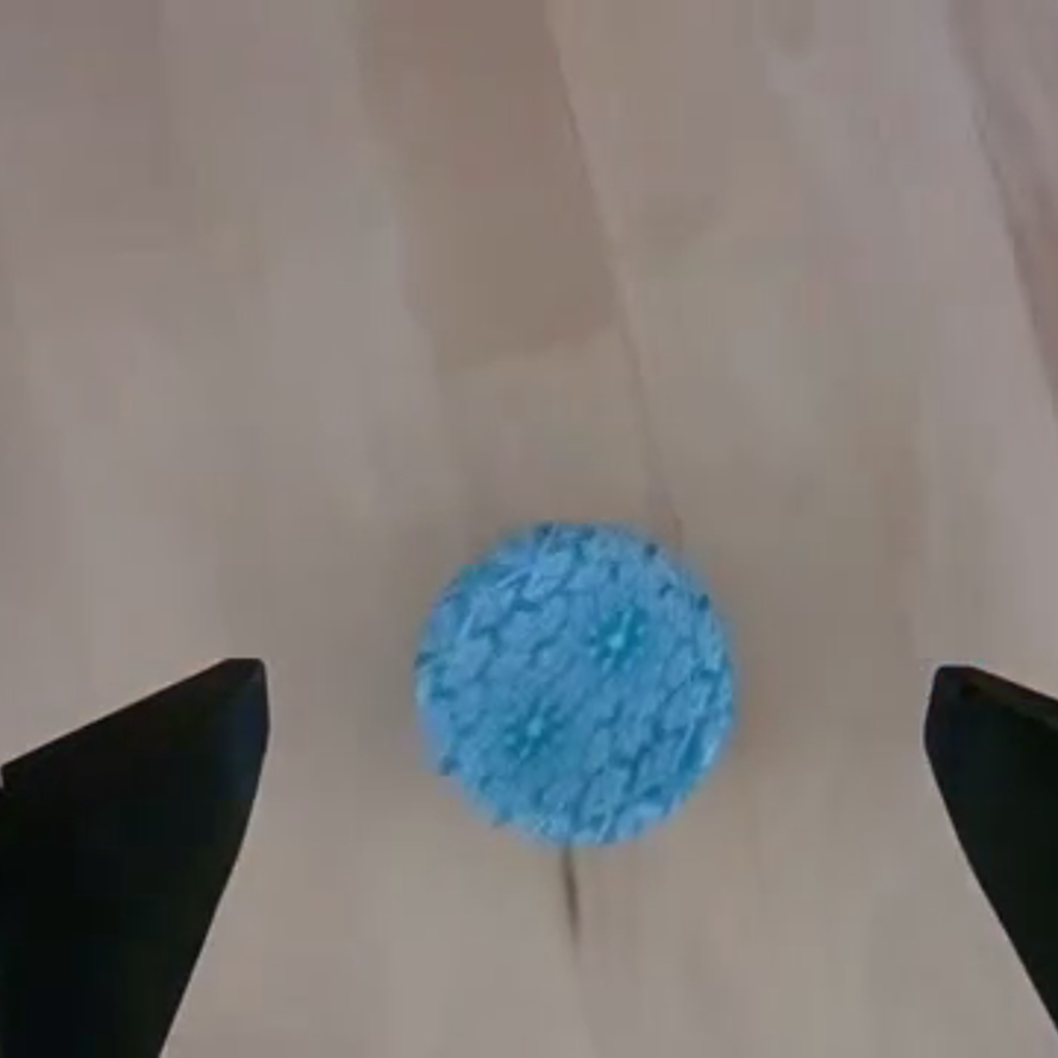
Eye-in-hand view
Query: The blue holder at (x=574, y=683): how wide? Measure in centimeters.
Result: 6.1 cm
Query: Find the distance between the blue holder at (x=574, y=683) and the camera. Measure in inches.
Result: 7.1 in
